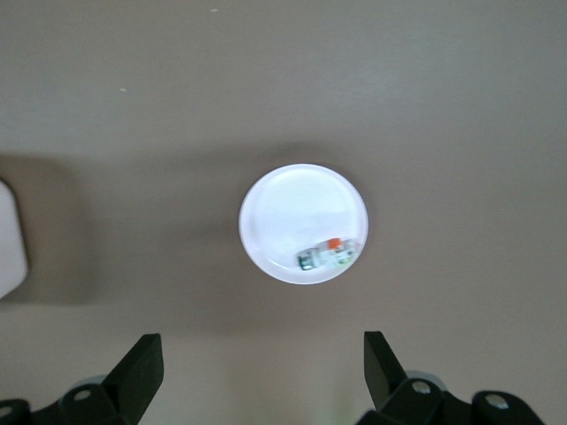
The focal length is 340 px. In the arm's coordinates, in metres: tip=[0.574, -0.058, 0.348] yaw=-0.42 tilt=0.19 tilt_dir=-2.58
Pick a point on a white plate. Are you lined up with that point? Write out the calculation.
White plate: pixel (302, 205)
Going straight down, the gripper lands at: (300, 191)
Offset right in the picture: about 0.003 m
Offset up in the picture: about -0.023 m
Picture right, in the arm's axes = (cos(yaw), sin(yaw)) = (cos(-0.42), sin(-0.42)) = (0.913, -0.408)
Picture up, in the arm's axes = (-sin(yaw), cos(yaw)) = (0.408, 0.913)
Move = offset right * picture right + offset up * picture up = 0.003 * (0.913, -0.408) + (-0.023) * (0.408, 0.913) = (-0.007, -0.022) m
Target = tip + move = (0.574, -0.058) + (-0.007, -0.022) = (0.567, -0.080) m
Distance to move = sqrt((-0.007)^2 + (-0.022)^2) = 0.023 m
Lined up (within 0.02 m)? 0.023 >= 0.02, so no
